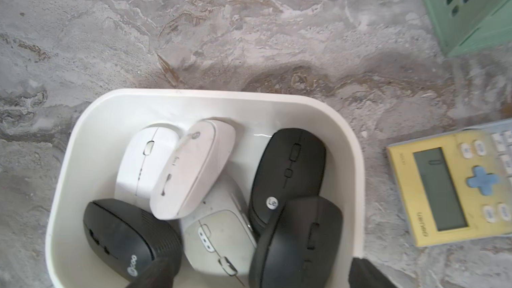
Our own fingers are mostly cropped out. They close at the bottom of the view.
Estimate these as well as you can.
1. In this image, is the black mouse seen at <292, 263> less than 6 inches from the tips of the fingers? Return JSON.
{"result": true}
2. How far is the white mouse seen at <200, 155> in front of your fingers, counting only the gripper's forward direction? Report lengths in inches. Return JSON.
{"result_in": 4.0}
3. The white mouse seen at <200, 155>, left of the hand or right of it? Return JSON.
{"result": "left"}
